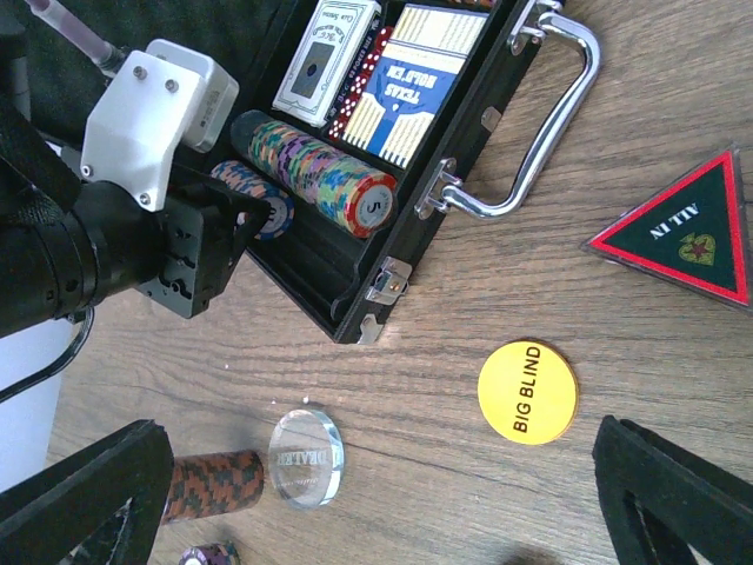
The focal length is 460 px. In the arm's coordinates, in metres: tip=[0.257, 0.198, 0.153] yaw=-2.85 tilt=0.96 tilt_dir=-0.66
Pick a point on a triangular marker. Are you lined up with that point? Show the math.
Triangular marker: pixel (686, 238)
Going straight down, the gripper lands at: (586, 435)
Error right in the picture ≈ 0.051 m
Error up in the picture ≈ 0.076 m
Picture right, in the arm's axes = (cos(yaw), sin(yaw)) = (cos(-2.85), sin(-2.85)) = (-0.958, -0.287)
Picture up, in the arm's axes = (-sin(yaw), cos(yaw)) = (0.287, -0.958)
Move = error right × picture right + error up × picture up = 0.051 × (-0.958, -0.287) + 0.076 × (0.287, -0.958) = (-0.027, -0.087) m
Goal = tip + move = (0.257, 0.198) + (-0.027, -0.087) = (0.230, 0.111) m
Length of the move = √((-0.027)² + (-0.087)²) = 0.091 m
Lined up (within 0.02 m)? 0.091 ≥ 0.02, so no
